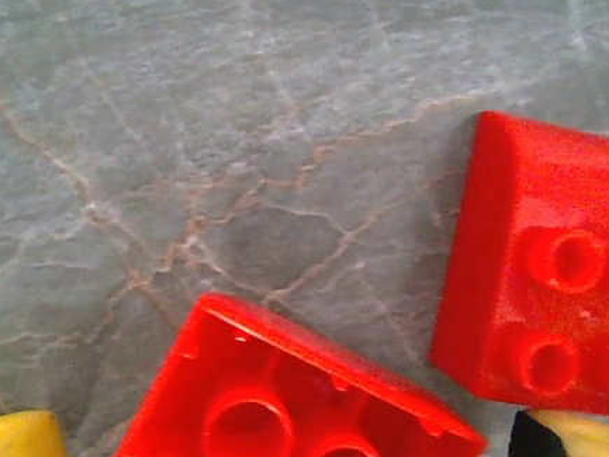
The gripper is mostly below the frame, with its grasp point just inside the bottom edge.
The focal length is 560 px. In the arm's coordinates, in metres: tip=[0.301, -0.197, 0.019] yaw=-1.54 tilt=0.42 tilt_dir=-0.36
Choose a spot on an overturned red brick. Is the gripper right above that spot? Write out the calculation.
Overturned red brick: pixel (287, 438)
Spot straight below the gripper: (280, 439)
Error right in the picture: about -0.001 m
Error up in the picture: about 0.007 m
Picture right, in the arm's axes = (cos(yaw), sin(yaw)) = (cos(-1.54), sin(-1.54)) = (0.031, -1.000)
Picture up, in the arm's axes = (-sin(yaw), cos(yaw)) = (1.000, 0.031)
Move = error right * picture right + error up * picture up = -0.001 * (0.031, -1.000) + 0.007 * (1.000, 0.031) = (0.007, 0.001) m
Target = tip + move = (0.301, -0.197) + (0.007, 0.001) = (0.308, -0.196) m
Distance to move = sqrt(0.007^2 + 0.001^2) = 0.007 m
Lined up (within 0.02 m)? 0.007 < 0.02, so yes
